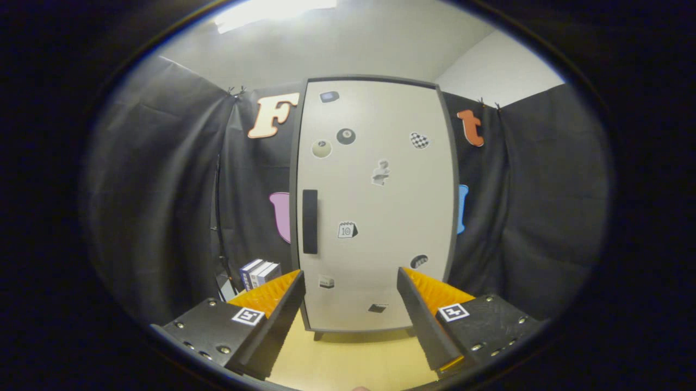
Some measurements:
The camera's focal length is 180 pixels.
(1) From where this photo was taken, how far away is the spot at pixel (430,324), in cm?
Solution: roughly 6.4cm
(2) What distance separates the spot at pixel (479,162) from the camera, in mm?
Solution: roughly 682mm
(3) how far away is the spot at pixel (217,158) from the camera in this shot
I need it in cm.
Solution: roughly 64.1cm
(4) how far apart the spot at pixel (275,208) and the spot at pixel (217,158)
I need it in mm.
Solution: roughly 419mm
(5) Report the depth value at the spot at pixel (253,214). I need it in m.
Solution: roughly 0.697m
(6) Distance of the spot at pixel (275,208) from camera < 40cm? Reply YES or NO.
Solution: NO
